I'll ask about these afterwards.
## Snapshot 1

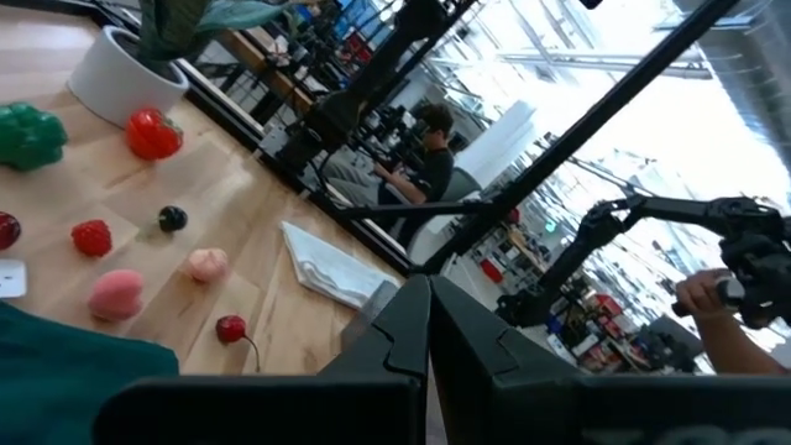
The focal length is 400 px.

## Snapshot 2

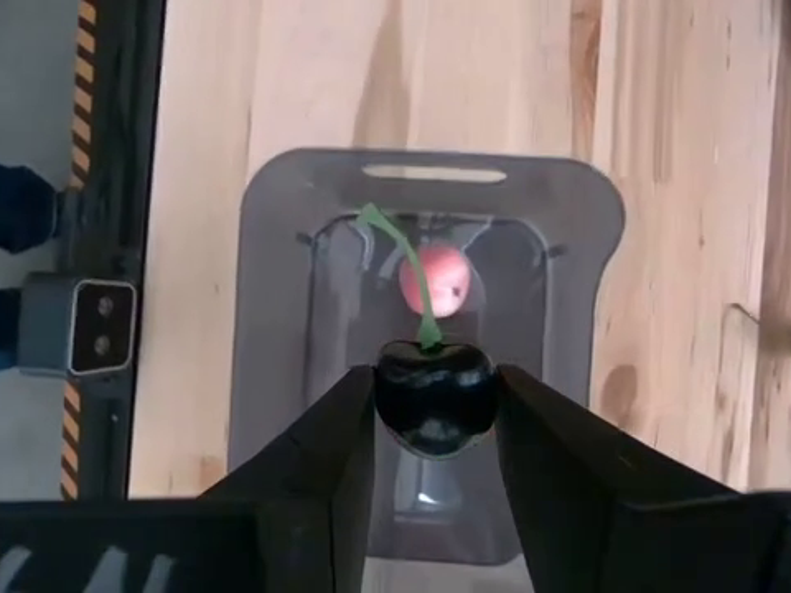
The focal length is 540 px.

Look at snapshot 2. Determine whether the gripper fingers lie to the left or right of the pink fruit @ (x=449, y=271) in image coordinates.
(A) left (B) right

A

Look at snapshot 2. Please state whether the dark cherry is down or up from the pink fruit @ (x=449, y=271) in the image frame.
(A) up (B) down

B

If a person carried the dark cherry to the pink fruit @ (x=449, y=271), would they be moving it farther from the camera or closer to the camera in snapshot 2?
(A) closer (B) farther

B

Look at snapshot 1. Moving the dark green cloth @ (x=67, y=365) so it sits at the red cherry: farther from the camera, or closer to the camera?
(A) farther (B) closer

A

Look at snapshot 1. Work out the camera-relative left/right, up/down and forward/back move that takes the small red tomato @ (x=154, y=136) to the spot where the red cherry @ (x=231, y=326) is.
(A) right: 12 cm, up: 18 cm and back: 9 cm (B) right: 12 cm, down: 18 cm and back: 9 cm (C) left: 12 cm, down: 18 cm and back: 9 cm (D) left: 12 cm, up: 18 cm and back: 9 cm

B

